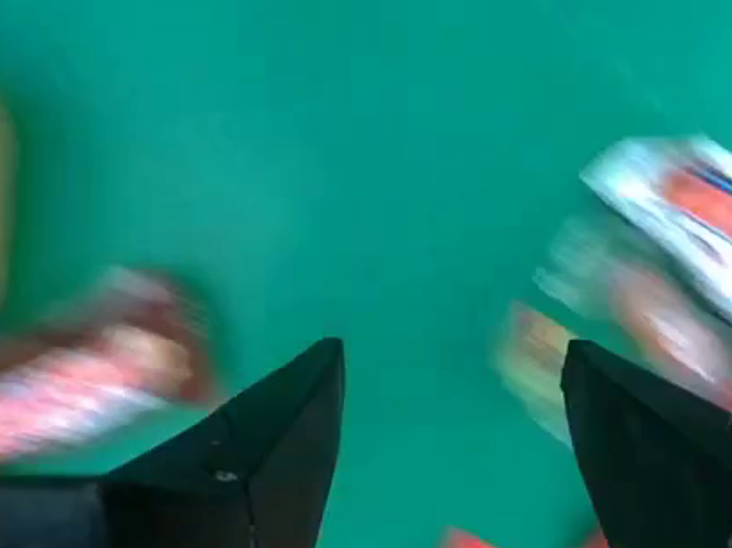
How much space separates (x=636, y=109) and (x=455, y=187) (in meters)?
0.07

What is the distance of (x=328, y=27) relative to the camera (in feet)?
0.63

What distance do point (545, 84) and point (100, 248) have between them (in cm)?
15.8

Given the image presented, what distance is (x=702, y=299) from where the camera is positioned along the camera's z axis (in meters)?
0.18

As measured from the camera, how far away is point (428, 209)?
0.631 feet

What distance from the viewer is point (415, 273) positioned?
0.628 feet

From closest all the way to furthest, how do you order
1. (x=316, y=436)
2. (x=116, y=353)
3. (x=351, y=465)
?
(x=316, y=436)
(x=116, y=353)
(x=351, y=465)

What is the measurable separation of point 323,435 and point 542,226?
131 millimetres

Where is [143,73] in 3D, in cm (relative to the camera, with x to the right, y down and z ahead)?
(-7.2, -6.5, 18.9)

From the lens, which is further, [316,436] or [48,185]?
[48,185]

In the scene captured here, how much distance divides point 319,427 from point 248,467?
0.080 feet

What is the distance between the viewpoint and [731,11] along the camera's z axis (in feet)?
0.66

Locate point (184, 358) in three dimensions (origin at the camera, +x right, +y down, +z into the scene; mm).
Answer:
(-53, 25, 172)

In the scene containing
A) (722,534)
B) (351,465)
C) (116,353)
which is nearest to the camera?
(722,534)

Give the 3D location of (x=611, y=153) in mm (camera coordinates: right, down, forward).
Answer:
(85, -42, 196)

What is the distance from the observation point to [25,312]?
185 mm

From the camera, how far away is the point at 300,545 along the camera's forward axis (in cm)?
8.0

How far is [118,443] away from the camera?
0.605 feet

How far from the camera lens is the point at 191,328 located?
0.17 m

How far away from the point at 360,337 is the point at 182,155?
3.26 inches

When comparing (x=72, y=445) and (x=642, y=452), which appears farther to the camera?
(x=72, y=445)

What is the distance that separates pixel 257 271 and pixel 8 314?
7.9 centimetres

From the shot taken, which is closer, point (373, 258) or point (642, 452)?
point (642, 452)
